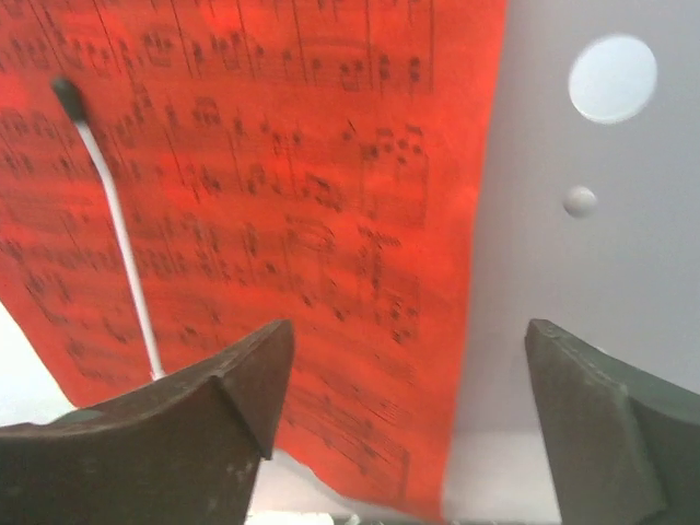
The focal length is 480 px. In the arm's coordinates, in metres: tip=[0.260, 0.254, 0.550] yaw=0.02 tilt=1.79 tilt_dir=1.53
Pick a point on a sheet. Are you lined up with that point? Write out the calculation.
Sheet: at (290, 112)
Spot straight below the gripper: (404, 359)
Offset right in the image ≈ -0.012 m
Offset up in the image ≈ 0.019 m
Image right, in the arm's axes = (cos(yaw), sin(yaw)) = (cos(0.02), sin(0.02)) = (1.000, 0.020)
Image up, in the arm's axes = (-sin(yaw), cos(yaw)) = (-0.020, 1.000)
Move = offset right × image right + offset up × image up = -0.012 × (1.000, 0.020) + 0.019 × (-0.020, 1.000) = (-0.012, 0.019) m
Target = tip + move = (0.260, 0.254) + (-0.012, 0.019) = (0.248, 0.273) m
Distance to move = √((-0.012)² + 0.019²) = 0.022 m
Lined up (within 0.02 m)? 0.022 ≥ 0.02, so no
